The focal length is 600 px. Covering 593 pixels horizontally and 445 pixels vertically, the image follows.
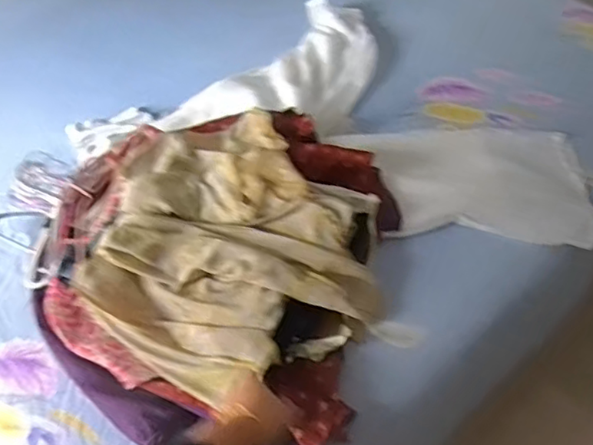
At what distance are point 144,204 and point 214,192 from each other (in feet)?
0.403

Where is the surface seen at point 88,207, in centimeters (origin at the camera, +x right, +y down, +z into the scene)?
(-37.3, -2.7, 108.6)

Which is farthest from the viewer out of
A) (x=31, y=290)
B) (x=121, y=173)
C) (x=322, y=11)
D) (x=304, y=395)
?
(x=322, y=11)

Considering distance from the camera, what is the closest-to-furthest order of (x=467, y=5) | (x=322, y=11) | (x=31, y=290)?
(x=31, y=290) → (x=322, y=11) → (x=467, y=5)

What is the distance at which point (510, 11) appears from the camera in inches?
70.91

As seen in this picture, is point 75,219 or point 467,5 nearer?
point 75,219

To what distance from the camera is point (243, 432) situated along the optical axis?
0.499m

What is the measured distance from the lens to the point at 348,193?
1111 mm

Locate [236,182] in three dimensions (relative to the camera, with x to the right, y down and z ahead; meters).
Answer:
(-0.105, -0.070, 1.064)

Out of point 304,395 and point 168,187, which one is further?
point 168,187

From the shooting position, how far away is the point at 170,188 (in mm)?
1067

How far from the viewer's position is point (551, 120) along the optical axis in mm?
1347

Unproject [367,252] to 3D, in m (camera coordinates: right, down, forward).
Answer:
(0.128, 0.054, 1.085)

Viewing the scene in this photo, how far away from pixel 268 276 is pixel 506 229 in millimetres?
466

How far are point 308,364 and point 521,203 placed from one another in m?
0.495

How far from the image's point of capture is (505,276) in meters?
1.016

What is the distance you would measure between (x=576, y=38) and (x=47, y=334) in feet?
4.915

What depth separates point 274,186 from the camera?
1054mm

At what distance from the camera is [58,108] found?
1913 mm

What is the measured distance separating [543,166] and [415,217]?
25.7 centimetres

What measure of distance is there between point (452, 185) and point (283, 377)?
47.6 cm

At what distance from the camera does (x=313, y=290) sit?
37.83 inches

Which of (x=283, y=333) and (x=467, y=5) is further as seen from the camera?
(x=467, y=5)
